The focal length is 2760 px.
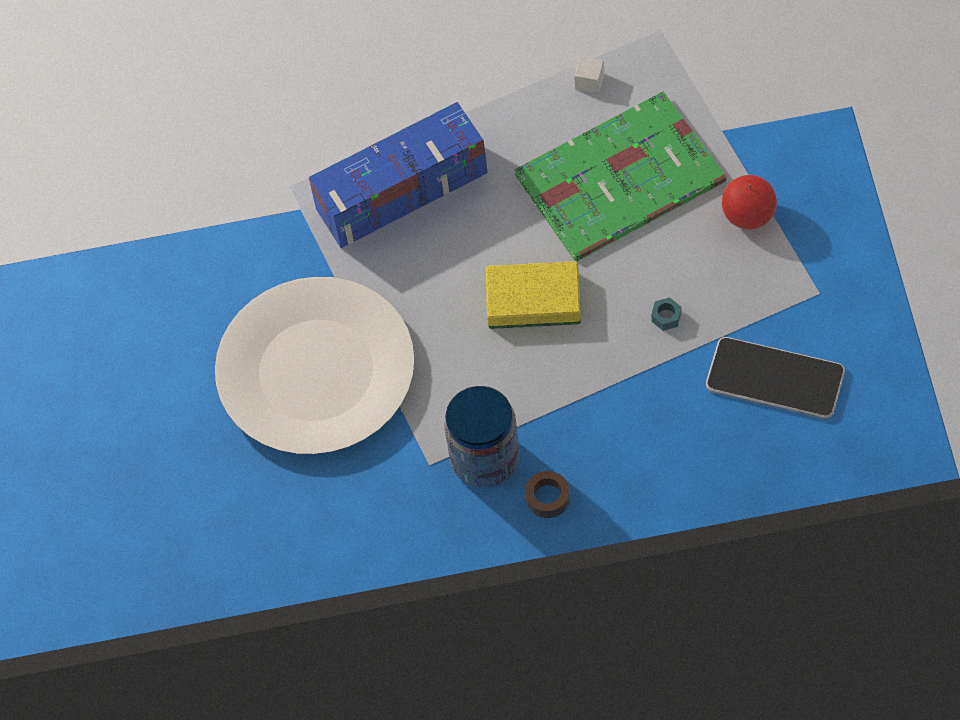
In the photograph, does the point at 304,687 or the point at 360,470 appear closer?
the point at 304,687

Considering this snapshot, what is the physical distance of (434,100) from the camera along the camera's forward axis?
454.2cm

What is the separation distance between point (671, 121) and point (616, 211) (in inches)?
5.66

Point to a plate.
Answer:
(314, 365)

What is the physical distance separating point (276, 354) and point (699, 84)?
1.459 meters

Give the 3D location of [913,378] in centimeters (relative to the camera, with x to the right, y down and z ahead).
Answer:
(50.3, 2.1, 320.3)

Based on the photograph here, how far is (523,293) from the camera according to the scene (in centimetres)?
325.7

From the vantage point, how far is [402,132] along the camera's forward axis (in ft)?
10.887

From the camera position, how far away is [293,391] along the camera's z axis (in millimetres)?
3244

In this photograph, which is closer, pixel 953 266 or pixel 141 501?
pixel 141 501

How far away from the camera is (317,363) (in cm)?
326.0

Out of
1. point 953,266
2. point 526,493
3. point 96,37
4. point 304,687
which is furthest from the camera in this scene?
point 96,37

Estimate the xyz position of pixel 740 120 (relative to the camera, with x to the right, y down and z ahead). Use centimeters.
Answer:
(42.3, -38.9, 448.4)

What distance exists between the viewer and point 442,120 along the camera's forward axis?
332.2 cm

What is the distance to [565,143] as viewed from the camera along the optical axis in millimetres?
3372

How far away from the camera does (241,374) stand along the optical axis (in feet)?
10.669

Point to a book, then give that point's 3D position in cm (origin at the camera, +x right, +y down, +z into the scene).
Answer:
[619,176], at (16.9, -22.2, 334.5)

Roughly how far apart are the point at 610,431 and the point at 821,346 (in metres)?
0.270

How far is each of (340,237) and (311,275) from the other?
0.191 ft
